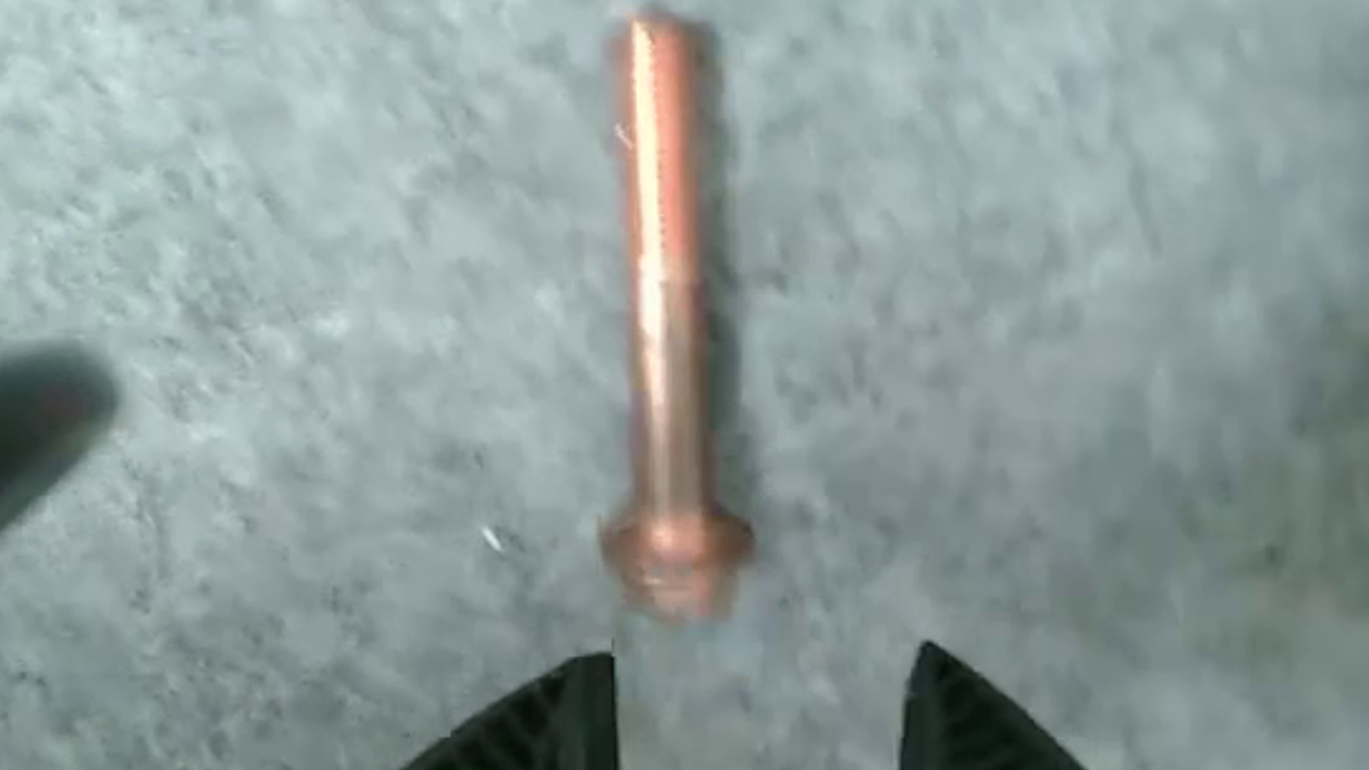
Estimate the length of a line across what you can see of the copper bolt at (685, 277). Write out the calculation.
Physical span ≈ 7.7 cm
Opposite edges: (674, 615), (694, 34)
Span in the image = sqrt((694 - 674)^2 + (615 - 34)^2) = 581 px
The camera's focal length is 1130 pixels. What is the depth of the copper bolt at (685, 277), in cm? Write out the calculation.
Depth = focal length * physical span / span in the image = 1130 * 7.7 / 581 = 15.0 cm
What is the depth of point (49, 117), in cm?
14.4
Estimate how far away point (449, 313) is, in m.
0.153
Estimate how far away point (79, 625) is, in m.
0.180
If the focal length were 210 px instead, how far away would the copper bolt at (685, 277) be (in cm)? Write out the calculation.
Depth = focal length * physical span / span in the image = 210 * 7.7 / 581 = 2.8 cm
